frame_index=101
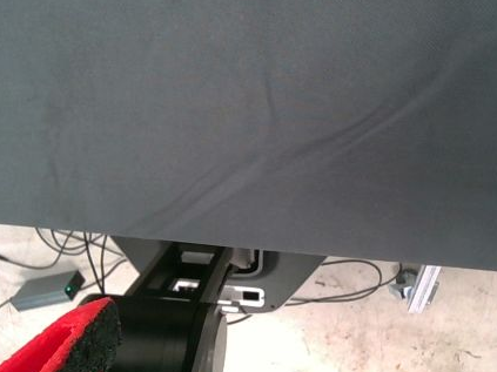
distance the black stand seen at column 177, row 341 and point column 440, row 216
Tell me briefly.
roughly 39.5 centimeters
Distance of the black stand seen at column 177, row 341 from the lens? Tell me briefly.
Roughly 54.4 centimeters.
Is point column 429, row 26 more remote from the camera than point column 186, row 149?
no
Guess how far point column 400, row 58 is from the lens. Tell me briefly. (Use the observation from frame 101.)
The camera is 20.5 centimeters from point column 400, row 58.
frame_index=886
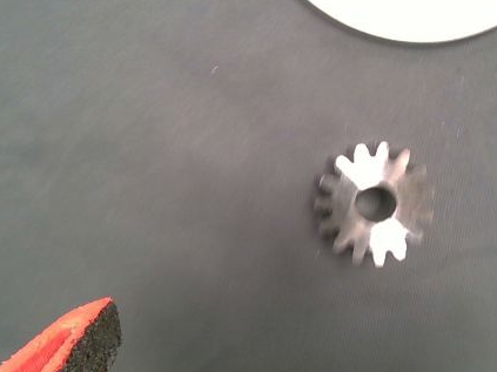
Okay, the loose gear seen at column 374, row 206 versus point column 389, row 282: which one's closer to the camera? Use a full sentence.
The nearer one is the loose gear seen at column 374, row 206.
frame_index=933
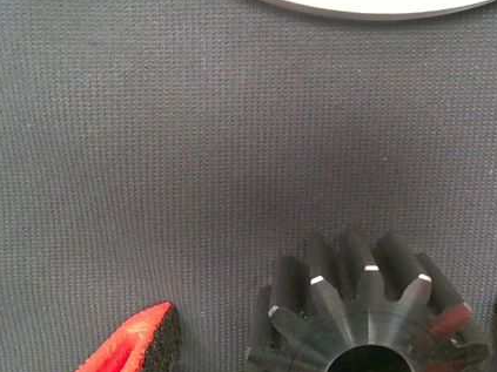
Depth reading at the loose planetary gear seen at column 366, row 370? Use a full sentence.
The camera is 7.7 centimeters from the loose planetary gear seen at column 366, row 370.
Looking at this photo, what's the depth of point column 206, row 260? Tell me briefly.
It's about 9.5 centimeters away.
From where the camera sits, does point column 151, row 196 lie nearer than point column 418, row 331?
no
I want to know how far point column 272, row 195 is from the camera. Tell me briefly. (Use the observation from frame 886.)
About 18.5 centimeters.
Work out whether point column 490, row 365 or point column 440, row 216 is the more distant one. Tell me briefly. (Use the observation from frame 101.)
point column 490, row 365
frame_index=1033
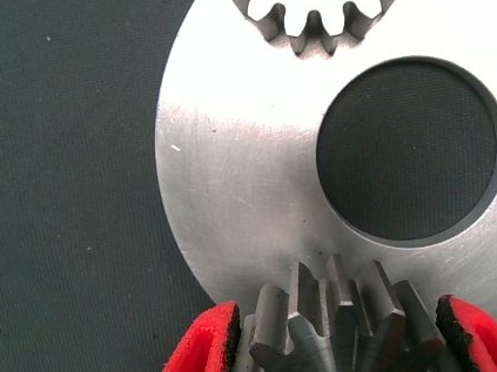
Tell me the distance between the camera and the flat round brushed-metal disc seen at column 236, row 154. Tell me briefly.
I'd estimate 12.2 centimeters.
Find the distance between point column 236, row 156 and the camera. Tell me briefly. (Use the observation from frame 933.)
Looks like 9.0 centimeters.
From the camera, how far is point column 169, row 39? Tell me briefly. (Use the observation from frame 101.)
Maybe 21.7 centimeters.
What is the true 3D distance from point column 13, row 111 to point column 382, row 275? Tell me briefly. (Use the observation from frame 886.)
That's roughly 16.3 centimeters.
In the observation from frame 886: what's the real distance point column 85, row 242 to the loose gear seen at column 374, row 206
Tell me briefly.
I'd say 11.7 centimeters.
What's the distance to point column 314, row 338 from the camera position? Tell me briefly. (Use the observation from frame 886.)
I'd say 18.9 centimeters.
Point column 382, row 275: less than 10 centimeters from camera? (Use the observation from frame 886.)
no
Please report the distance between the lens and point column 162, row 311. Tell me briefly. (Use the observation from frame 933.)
It's roughly 9.3 centimeters from the lens.
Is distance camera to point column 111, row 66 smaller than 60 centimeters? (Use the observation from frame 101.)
yes
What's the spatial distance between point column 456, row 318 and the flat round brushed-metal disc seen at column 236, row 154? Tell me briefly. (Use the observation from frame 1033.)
About 6.8 centimeters.
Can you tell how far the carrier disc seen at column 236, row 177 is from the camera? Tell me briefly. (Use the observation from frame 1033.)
About 12.3 centimeters from the camera.
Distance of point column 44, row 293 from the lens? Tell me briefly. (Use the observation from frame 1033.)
Approximately 14.1 centimeters.
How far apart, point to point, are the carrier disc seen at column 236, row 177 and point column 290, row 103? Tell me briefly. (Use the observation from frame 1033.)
The distance is about 2.4 centimeters.
